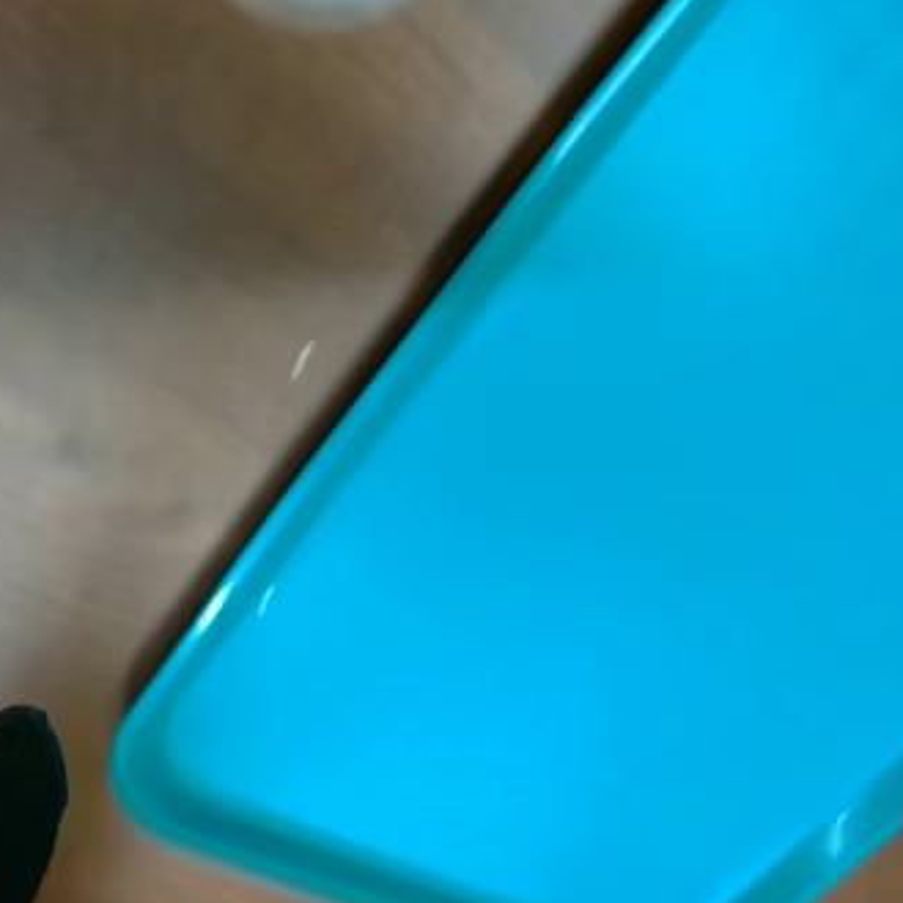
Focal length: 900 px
<question>Depth to the teal tray at pixel x=865, y=382, please. Give it in mm. Number only.</question>
<answer>290</answer>
<question>For alignment with the teal tray at pixel x=865, y=382, what lateral step should the arm take? Give it in mm.</question>
<answer>right: 124</answer>
